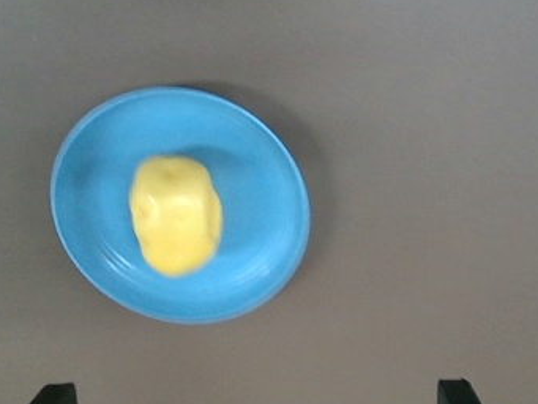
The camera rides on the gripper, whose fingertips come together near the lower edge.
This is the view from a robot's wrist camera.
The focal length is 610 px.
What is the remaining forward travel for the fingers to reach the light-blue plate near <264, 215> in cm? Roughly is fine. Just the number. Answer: 31
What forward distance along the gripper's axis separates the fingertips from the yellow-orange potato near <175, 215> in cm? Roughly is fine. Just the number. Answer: 27
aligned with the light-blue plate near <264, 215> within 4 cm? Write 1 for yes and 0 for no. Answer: 1
